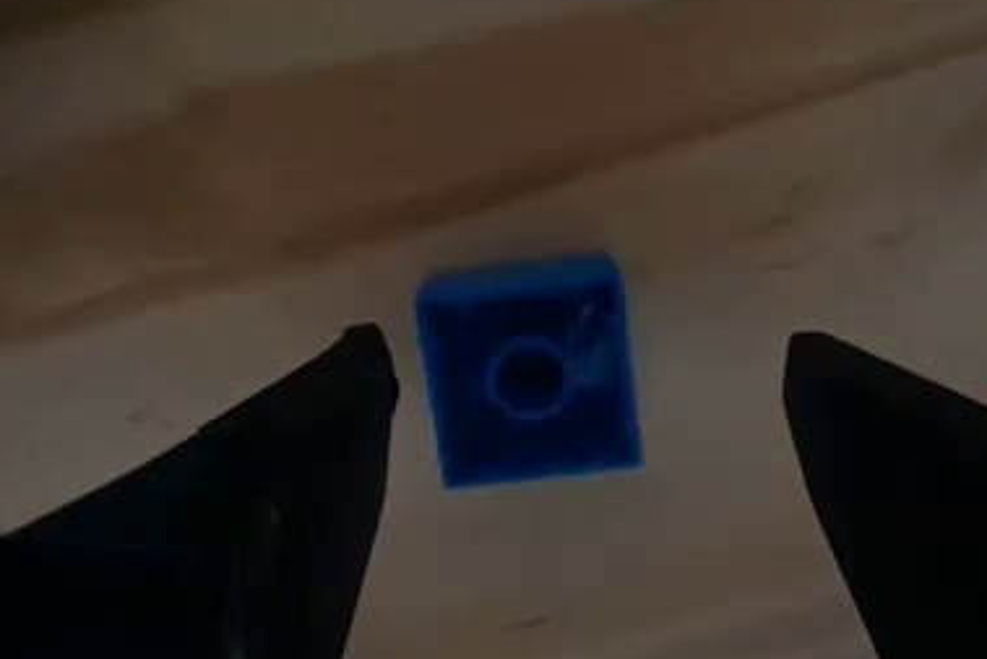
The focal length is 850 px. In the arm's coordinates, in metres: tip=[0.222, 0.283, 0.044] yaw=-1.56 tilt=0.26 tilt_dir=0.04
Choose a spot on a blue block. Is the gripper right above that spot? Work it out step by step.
Blue block: pixel (516, 321)
Spot straight below the gripper: (592, 337)
Error right in the image ≈ -0.012 m
Error up in the image ≈ 0.002 m
Image right, in the arm's axes = (cos(yaw), sin(yaw)) = (cos(-1.56), sin(-1.56)) = (0.011, -1.000)
Image up, in the arm's axes = (-sin(yaw), cos(yaw)) = (1.000, 0.011)
Move = error right × image right + error up × image up = -0.012 × (0.011, -1.000) + 0.002 × (1.000, 0.011) = (0.002, 0.012) m
New position = tip + move = (0.222, 0.283) + (0.002, 0.012) = (0.224, 0.295) m
Length of the move = √(0.002² + 0.012²) = 0.012 m
Lined up (within 0.02 m)? 0.012 < 0.02, so yes
